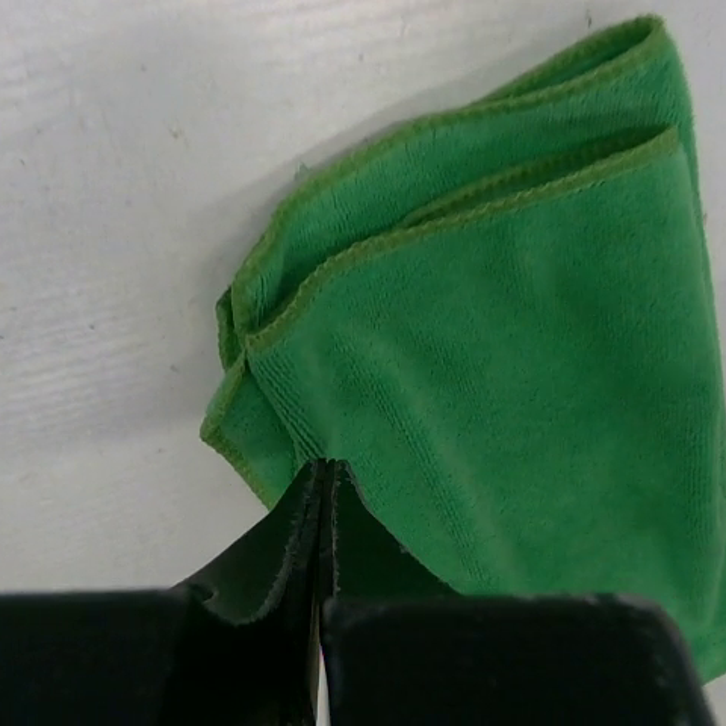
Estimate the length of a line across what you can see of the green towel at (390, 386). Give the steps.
Real span ≈ 15.4 cm
Opposite edges: (209, 410), (717, 343)
Span in the image = √((717 - 209)² + (410 - 343)²) = 512 px
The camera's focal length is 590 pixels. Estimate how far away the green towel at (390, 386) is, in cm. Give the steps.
Distance = focal length × real span / span in the image = 590 × 15.4 / 512 = 17.7 cm
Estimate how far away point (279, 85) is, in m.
0.14
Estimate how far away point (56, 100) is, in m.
0.14
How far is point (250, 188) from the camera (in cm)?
15.3
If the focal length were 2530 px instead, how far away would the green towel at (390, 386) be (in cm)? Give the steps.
Distance = focal length × real span / span in the image = 2530 × 15.4 / 512 = 76.1 cm
